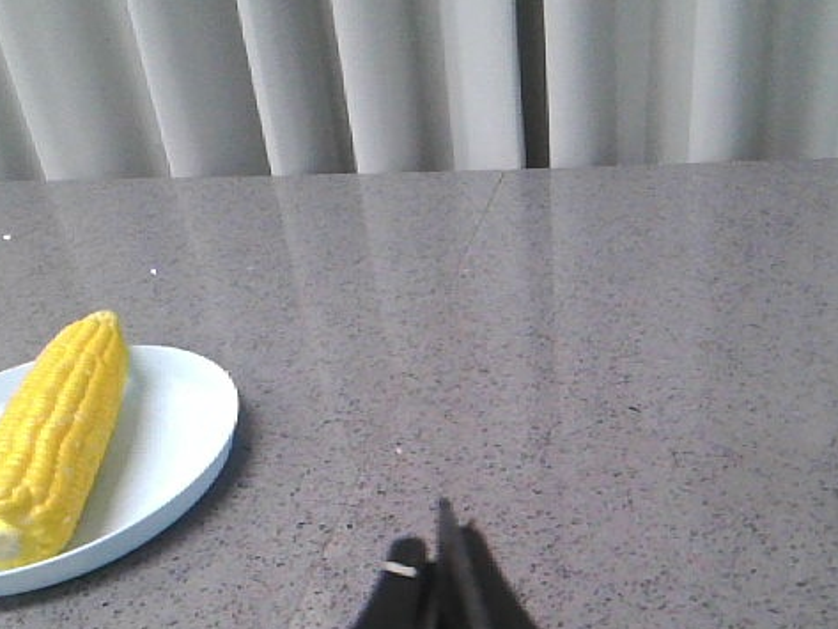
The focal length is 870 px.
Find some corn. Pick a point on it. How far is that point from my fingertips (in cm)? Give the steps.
Where the fingertips would meet: pixel (447, 601), depth: about 11.7 cm
Corn: pixel (23, 496), depth: about 35.8 cm
Ahead = object depth - fingertip depth = 35.8 - 11.7 = 24.1 cm
Right of the fingertips: about -16.6 cm
Down from the fingertips: about 2.3 cm
Total distance = sqrt(ahead^2 + right^2 + down^2) = sqrt(24.1^2 + (-16.6)^2 + 2.3^2) = 29.4 cm
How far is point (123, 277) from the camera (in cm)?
64.6
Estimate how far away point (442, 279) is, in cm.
58.6
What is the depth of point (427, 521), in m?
0.376
